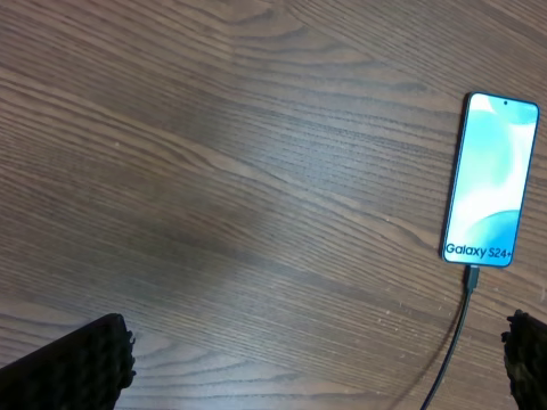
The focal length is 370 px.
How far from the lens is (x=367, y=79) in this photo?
0.31 meters

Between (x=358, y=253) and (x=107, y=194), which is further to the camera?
(x=358, y=253)

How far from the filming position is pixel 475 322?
348 millimetres

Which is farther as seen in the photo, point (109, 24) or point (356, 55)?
point (356, 55)

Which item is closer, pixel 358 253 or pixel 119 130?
pixel 119 130

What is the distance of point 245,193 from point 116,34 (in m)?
0.15

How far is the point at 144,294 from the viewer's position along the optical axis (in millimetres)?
312

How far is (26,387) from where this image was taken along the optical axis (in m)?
0.07

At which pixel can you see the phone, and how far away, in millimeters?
(492,179), 324 millimeters

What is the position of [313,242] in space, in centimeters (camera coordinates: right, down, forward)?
(3.6, 3.2, 32.1)

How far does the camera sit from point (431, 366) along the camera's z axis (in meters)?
0.35

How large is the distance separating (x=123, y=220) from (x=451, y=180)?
285 mm

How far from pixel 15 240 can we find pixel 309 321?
242 millimetres

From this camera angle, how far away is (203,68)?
0.30 metres

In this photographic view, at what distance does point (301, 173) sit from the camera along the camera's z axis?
0.31 metres

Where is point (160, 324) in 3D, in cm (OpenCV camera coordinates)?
(-9.3, 9.9, 31.6)

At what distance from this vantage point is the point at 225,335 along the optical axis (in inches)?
12.71

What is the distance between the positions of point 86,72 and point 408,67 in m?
0.26
